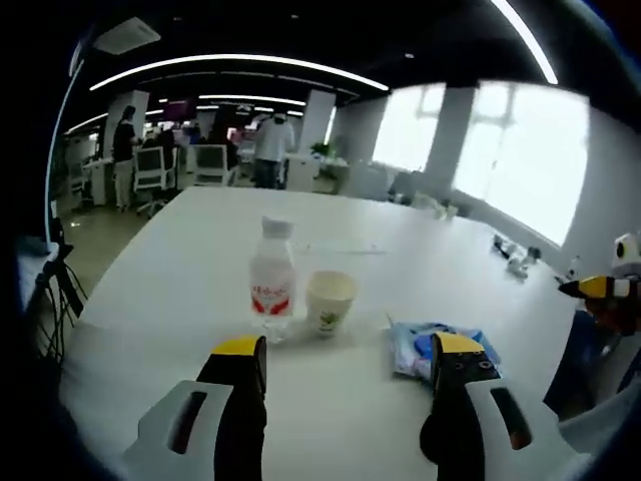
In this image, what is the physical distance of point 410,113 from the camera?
11.018 ft

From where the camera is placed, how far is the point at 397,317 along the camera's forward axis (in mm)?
372

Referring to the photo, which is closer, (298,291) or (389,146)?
(298,291)

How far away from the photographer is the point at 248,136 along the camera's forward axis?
3050mm

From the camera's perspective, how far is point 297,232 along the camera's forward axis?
606 mm

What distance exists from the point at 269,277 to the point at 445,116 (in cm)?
356.7

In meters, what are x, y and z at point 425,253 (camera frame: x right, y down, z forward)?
(0.284, 0.024, 0.678)

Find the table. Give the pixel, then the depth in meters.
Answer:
(170, 292), 0.280 meters

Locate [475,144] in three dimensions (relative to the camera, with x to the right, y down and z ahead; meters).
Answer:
(1.799, -1.353, 2.193)

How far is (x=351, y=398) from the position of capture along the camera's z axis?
0.214 meters

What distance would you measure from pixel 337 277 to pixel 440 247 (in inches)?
23.67

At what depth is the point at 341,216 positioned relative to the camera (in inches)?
32.23

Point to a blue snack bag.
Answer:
[428, 347]

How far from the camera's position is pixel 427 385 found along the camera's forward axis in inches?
9.43

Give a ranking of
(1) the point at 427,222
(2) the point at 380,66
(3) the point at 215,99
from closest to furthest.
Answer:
(1) the point at 427,222, (2) the point at 380,66, (3) the point at 215,99

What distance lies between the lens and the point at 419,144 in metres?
3.243

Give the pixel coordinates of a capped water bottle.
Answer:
(271, 281)

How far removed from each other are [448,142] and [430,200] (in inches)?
55.09

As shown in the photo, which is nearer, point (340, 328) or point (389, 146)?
point (340, 328)

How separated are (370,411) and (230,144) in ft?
8.806

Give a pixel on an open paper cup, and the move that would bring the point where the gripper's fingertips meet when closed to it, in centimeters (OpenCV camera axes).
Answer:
(330,301), offset (-1.1, 1.8, 13.5)
